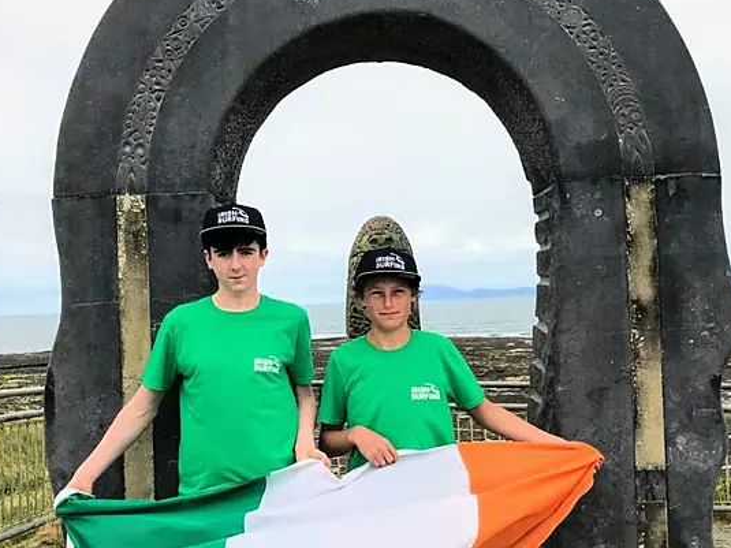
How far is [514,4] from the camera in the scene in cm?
400

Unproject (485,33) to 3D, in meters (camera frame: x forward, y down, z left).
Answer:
(4.00, -1.25, -0.63)

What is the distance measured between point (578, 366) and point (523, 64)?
1.60 meters

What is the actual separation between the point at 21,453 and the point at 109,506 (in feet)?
20.0

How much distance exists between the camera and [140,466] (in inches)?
155

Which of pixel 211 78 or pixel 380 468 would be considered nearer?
pixel 380 468

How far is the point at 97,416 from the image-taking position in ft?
13.0

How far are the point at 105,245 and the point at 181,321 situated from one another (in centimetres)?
84

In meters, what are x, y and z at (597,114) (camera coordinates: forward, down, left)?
(3.97, -0.83, -1.21)

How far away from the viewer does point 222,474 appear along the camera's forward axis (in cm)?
336

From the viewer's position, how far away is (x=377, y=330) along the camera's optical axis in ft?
12.0

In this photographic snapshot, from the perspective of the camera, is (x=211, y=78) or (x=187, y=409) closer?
(x=187, y=409)

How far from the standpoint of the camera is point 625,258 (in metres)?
3.95

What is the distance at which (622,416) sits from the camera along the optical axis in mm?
3887

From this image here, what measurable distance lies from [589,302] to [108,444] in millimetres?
2480

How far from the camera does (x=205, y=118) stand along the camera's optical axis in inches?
159

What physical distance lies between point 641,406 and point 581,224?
3.26 ft

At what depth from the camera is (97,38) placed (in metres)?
4.08

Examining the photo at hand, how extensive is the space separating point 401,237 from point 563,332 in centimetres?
354

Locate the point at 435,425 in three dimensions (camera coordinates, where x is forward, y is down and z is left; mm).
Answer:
(3545, 717, -329)
